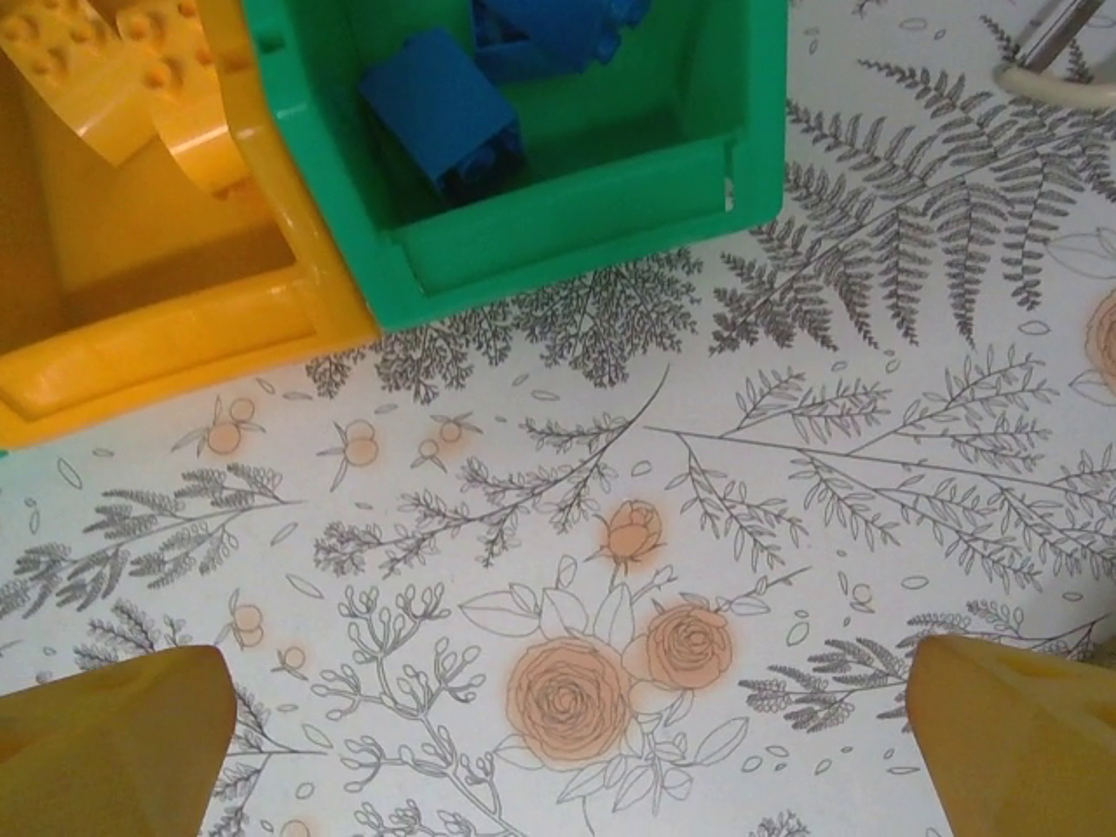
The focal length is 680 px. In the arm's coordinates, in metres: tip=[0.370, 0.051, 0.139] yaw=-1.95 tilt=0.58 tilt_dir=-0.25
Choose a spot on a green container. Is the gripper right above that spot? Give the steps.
Green container: at (576, 210)
Going straight down, the gripper lands at: (598, 584)
Offset right in the picture ≈ -0.002 m
Offset up in the picture ≈ 0.103 m
Picture right, in the arm's axes = (cos(yaw), sin(yaw)) = (cos(-1.95), sin(-1.95)) = (-0.370, -0.929)
Picture up, in the arm's axes = (-sin(yaw), cos(yaw)) = (0.929, -0.370)
Move = offset right · picture right + offset up · picture up = -0.002 · (-0.370, -0.929) + 0.103 · (0.929, -0.370) = (0.096, -0.036) m
Target = tip + move = (0.370, 0.051) + (0.096, -0.036) = (0.466, 0.015) m
Distance to move = √(0.096² + (-0.036)²) = 0.103 m
Lined up (within 0.02 m)? 0.103 ≥ 0.02, so no
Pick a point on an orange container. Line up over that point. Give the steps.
Orange container: at (159, 340)
Going straight down, the gripper lands at: (598, 584)
Offset right in the picture ≈ -0.119 m
Offset up in the picture ≈ 0.072 m
Picture right, in the arm's axes = (cos(yaw), sin(yaw)) = (cos(-1.95), sin(-1.95)) = (-0.370, -0.929)
Picture up, in the arm's axes = (-sin(yaw), cos(yaw)) = (0.929, -0.370)
Move = offset right · picture right + offset up · picture up = -0.119 · (-0.370, -0.929) + 0.072 · (0.929, -0.370) = (0.111, 0.084) m
Target = tip + move = (0.370, 0.051) + (0.111, 0.084) = (0.481, 0.135) m
Distance to move = √(0.111² + 0.084²) = 0.139 m
Lined up to begin with (within 0.02 m)? 0.139 ≥ 0.02, so no
